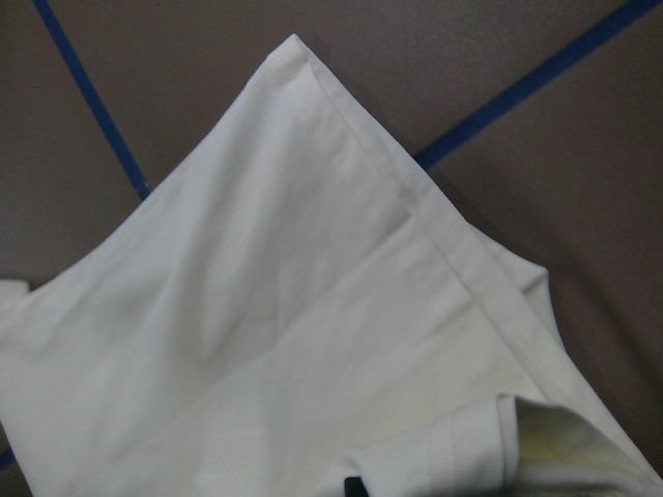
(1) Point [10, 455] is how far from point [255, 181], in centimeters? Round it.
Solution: 27
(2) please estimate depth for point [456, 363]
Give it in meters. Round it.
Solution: 0.24
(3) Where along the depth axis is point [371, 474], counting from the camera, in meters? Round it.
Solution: 0.16
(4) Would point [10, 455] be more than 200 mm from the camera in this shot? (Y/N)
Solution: Y
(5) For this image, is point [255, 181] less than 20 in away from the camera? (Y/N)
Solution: Y
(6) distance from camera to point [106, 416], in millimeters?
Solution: 299
